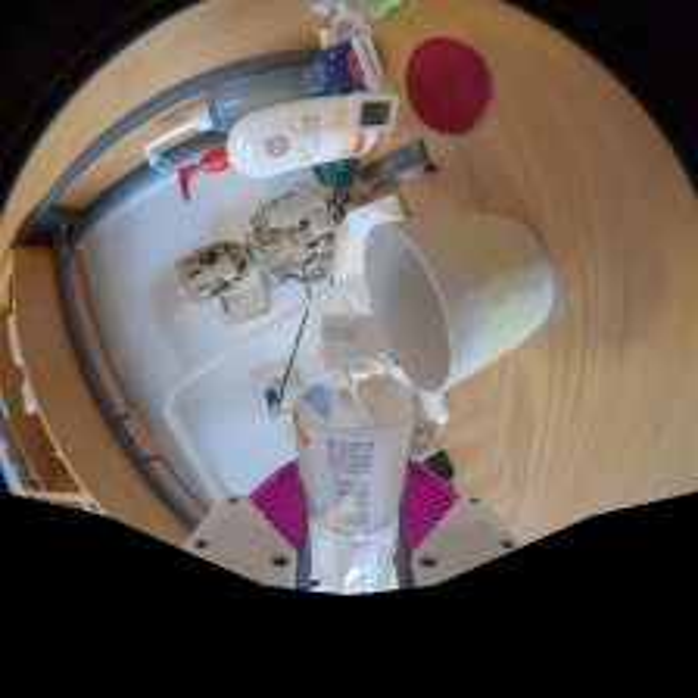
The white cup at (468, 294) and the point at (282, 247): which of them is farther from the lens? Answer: The point at (282, 247) is farther.
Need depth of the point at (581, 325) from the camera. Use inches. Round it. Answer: It's about 4 in away.
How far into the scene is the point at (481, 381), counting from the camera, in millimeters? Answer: About 231 mm from the camera.
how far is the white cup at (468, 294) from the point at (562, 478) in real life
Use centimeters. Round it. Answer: Close to 18 cm.
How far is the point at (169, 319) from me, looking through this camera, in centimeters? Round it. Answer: The depth is 40 cm.
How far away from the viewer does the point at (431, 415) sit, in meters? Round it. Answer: Its depth is about 0.32 m.
